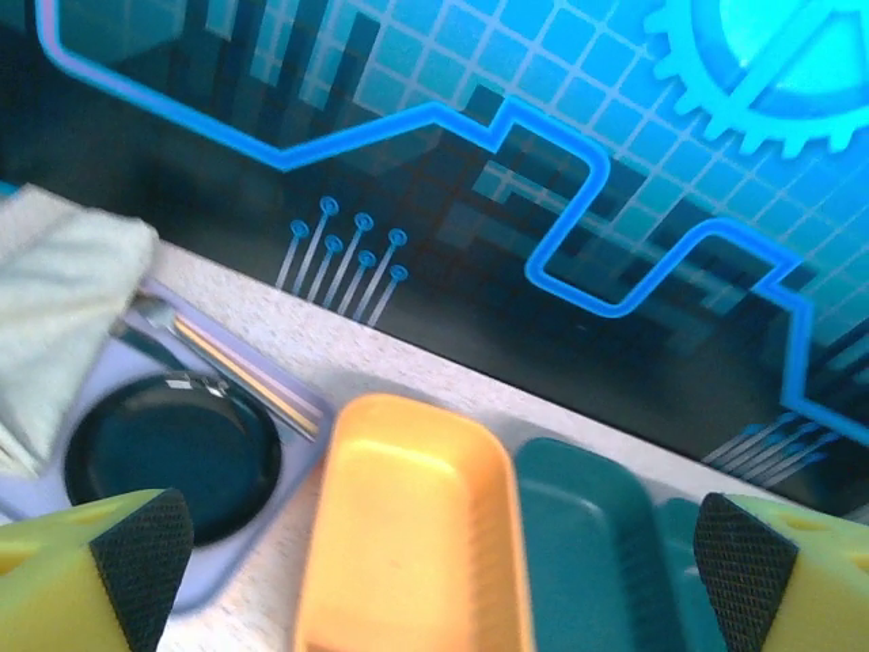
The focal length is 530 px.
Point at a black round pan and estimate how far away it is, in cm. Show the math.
Position in the image: (170, 455)
Opposite edges: (84, 418), (276, 486)
Size in pixels = sqrt((276 - 84)^2 + (486 - 418)^2) = 204 px
Physical size: about 14.6 cm
Distance = focal length * physical size / size in pixels = 530 * 14.6 / 204 = 37.9 cm
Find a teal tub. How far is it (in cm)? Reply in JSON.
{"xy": [584, 557], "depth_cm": 52.0}
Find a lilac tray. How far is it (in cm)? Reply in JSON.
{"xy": [198, 568], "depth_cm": 36.4}
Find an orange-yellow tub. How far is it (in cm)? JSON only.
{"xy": [409, 531], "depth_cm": 45.4}
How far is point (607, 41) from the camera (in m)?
0.40
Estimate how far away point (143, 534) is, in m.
0.08
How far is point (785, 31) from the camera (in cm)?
39.1
